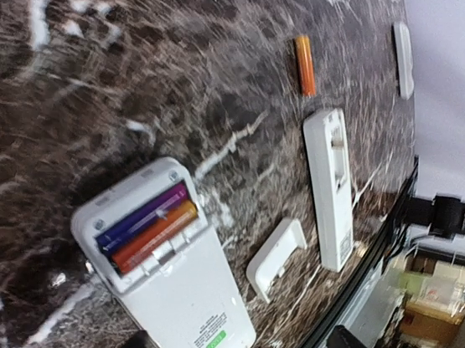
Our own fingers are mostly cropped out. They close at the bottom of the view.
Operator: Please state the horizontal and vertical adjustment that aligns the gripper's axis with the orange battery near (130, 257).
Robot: 4.3 cm to the left, 2.1 cm up.
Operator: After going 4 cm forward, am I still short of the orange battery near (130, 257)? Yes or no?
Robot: No.
